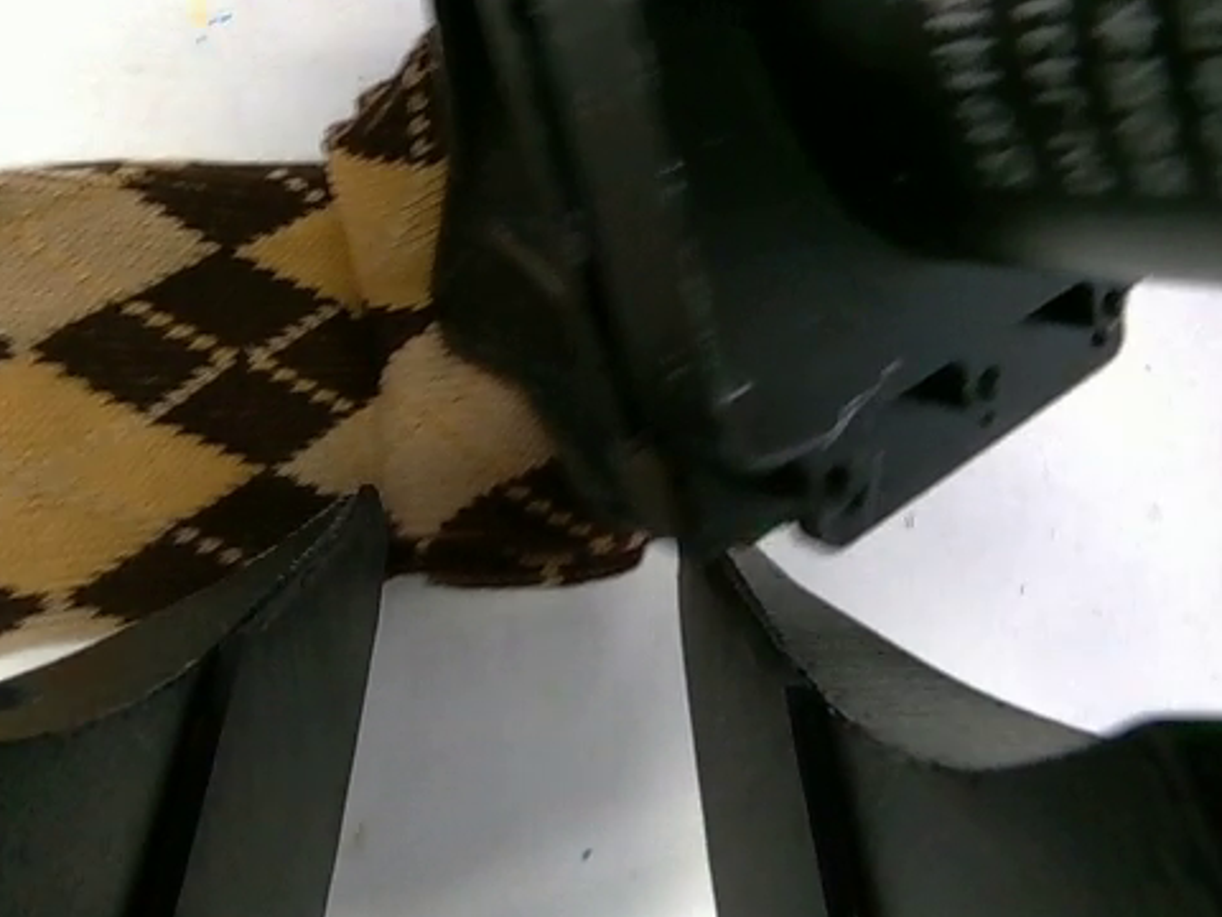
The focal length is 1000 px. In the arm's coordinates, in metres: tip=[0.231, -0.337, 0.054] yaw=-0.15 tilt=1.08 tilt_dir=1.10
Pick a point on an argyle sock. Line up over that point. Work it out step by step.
Argyle sock: at (59, 393)
Going straight down, the gripper lands at: (529, 519)
Error right in the image ≈ -0.063 m
Error up in the image ≈ 0.018 m
Image right, in the arm's axes = (cos(yaw), sin(yaw)) = (cos(-0.15), sin(-0.15)) = (0.989, -0.149)
Image up, in the arm's axes = (-sin(yaw), cos(yaw)) = (0.149, 0.989)
Move = error right * image right + error up * image up = -0.063 * (0.989, -0.149) + 0.018 * (0.149, 0.989) = (-0.060, 0.027) m
New position = tip + move = (0.231, -0.337) + (-0.060, 0.027) = (0.171, -0.310) m
Length of the move = sqrt((-0.060)^2 + 0.027^2) = 0.066 m
Lined up before moving (within 0.02 m)? 0.066 >= 0.02, so no
